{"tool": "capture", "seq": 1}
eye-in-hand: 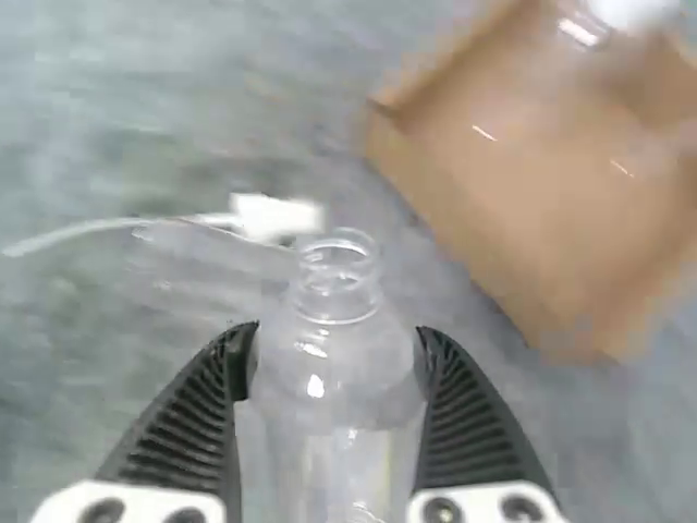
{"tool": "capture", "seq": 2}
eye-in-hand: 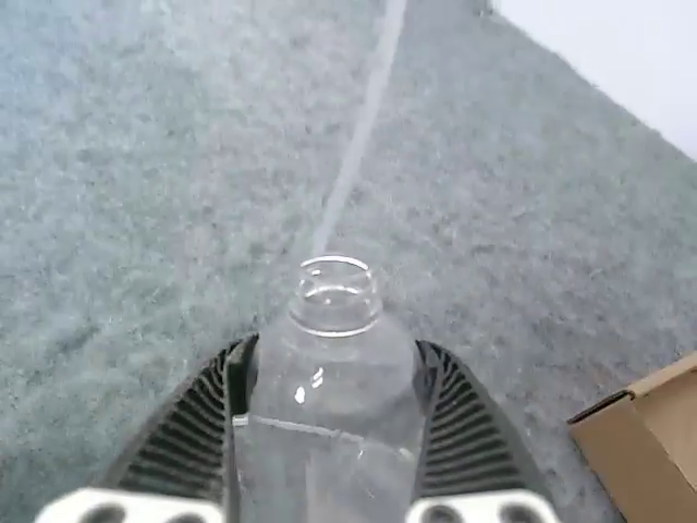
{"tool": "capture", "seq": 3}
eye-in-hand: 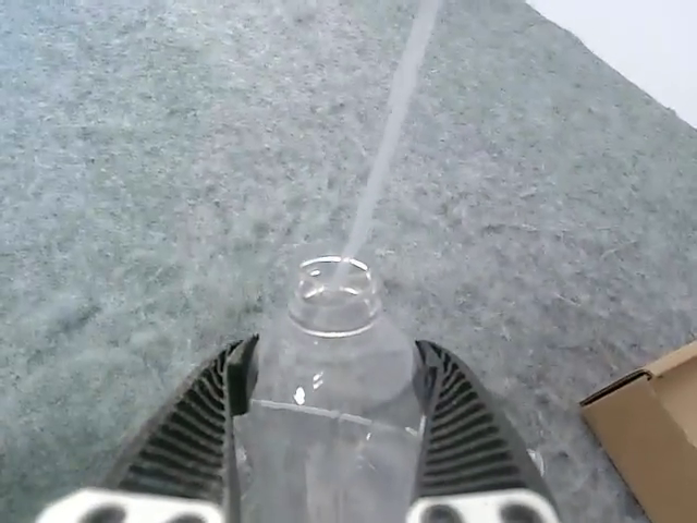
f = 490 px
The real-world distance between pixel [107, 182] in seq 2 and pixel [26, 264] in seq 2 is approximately 62 mm.
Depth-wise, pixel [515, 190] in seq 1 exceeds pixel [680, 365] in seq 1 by 47 mm.
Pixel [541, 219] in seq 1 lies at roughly 351 mm from the camera.
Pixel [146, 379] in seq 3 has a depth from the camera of 219 mm.
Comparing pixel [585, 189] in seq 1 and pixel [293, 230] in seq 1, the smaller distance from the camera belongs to pixel [293, 230] in seq 1.
